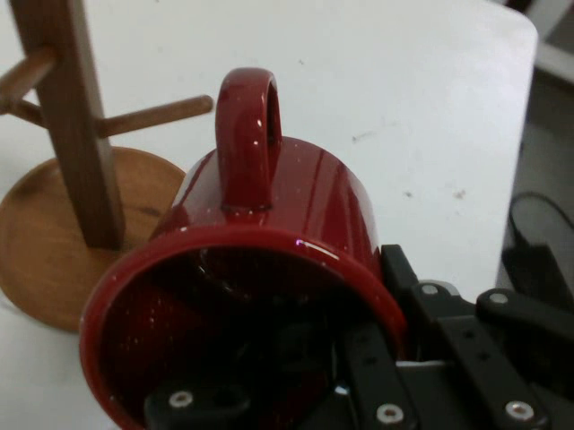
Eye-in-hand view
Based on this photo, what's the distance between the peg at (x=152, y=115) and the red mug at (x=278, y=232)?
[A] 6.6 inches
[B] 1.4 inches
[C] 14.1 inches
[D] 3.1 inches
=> [A]
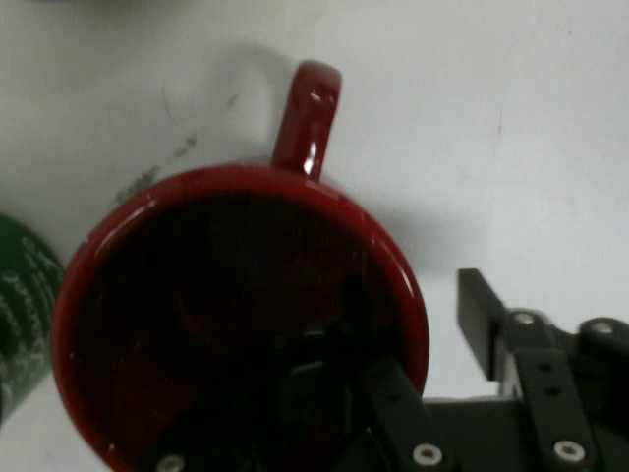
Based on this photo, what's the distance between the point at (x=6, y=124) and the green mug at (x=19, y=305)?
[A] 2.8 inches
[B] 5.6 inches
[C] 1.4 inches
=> [A]
